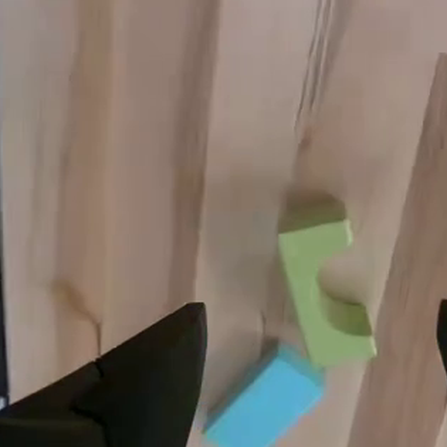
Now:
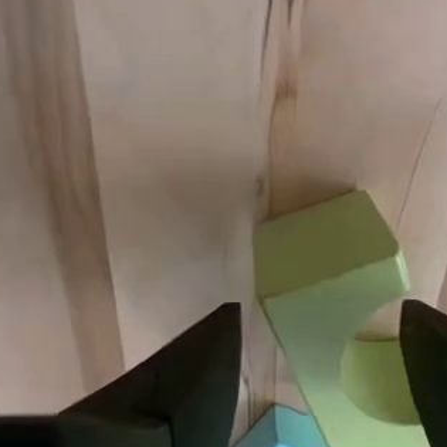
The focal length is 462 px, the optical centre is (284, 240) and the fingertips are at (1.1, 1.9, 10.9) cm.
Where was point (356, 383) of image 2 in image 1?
[326, 306]
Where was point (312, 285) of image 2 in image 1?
[305, 229]
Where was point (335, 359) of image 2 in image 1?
[312, 279]
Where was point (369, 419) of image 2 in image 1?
[333, 329]
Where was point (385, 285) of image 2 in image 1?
[340, 237]
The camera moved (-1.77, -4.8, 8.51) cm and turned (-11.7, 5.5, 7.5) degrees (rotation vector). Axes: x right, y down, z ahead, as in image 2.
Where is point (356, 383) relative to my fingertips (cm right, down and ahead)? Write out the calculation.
In image 1: (326, 306)
Lens distortion: small
Corrected for the turn = (326, 306) rotated by (11.7, -5.5, -7.5) degrees = (283, 208)
Parallax in y = 208 - 383 = -175 px
Pixels from centre = 208 - 240 = -32 px
Depth = (focal length * move down - pixels from centre * move ahead) / parallax = (462 * (-4.8) - (-32) * 8.51) / (-175) = (-2217.6 - (-272.32)) / (-175) = -1945.28 / (-175) = 11.1 cm
Right of the camera = (x - centre x) * depth / focal length = (356 - 284) * 11.1 / 462 = 1.7 cm
Down from the camera = (y - centre y) * depth / focal length = (383 - 240) * 11.1 / 462 = 3.4 cm
From the fingertips = (right, down, depth) - fingertips = (1.7, 3.4, 11.1) - (1.1, 1.9, 10.9) = (0.6, 1.5, 0.2) cm
Would the fingertips close on that exact spot? maybe
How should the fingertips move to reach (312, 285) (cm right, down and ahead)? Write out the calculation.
In image 1: (305, 229)
Lens distortion: small
Corrected for the turn = (305, 229) rotated by (11.7, -5.5, -7.5) degrees = (253, 133)
Parallax in y = 133 - 285 = -152 px
Pixels from centre = 133 - 240 = -107 px
Depth = (focal length * move down - pixels from centre * move ahead) / parallax = (462 * (-4.8) - (-107) * 8.51) / (-152) = (-2217.6 - (-910.57)) / (-152) = -1307.03 / (-152) = 8.6 cm
Right of the camera = (x - centre x) * depth / focal length = (312 - 284) * 8.6 / 462 = 0.5 cm
Down from the camera = (y - centre y) * depth / focal length = (285 - 240) * 8.6 / 462 = 0.8 cm
From the fingertips = (right, down, depth) - fingertips = (0.5, 0.8, 8.6) - (1.1, 1.9, 10.9) = (-0.6, -1.1, -2.3) cm
Would the fingertips close on that exact spot? maybe
